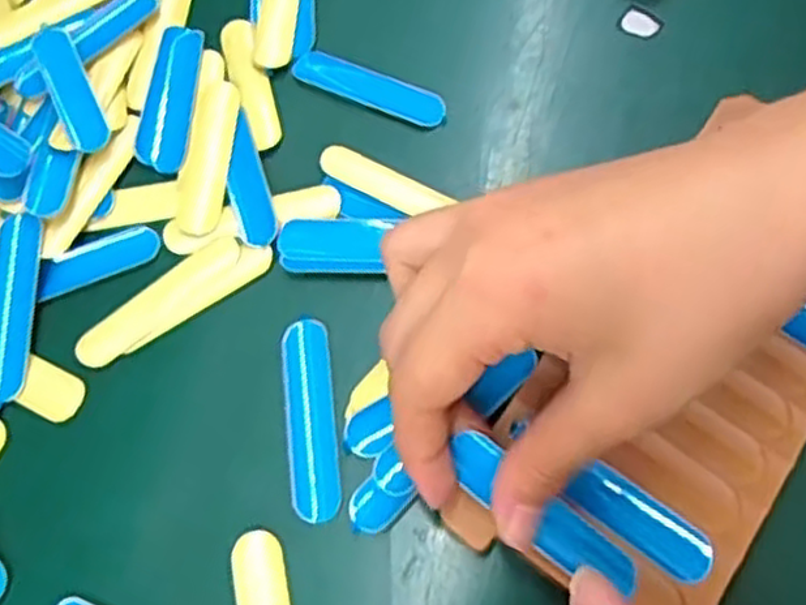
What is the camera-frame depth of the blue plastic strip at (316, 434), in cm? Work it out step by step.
Edge pixels: (302, 319), (318, 525)
Real size parallel to the image plane ≈ 6.6 cm
Size in the image = √((318 − 302)² + (525 − 319)²) = 207 px
Focal length ≈ 860 px
Depth = focal length × real size ÷ size in the image = 860 × 6.6 ÷ 207 = 27.4 cm
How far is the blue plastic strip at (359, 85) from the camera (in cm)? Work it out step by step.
Edge pixels: (293, 61), (445, 119)
Real size parallel to the image plane ≈ 6.3 cm
Size in the image = √((445 − 293)² + (119 − 61)²) = 163 px
Depth = focal length × real size ÷ size in the image = 860 × 6.3 ÷ 163 = 33.2 cm
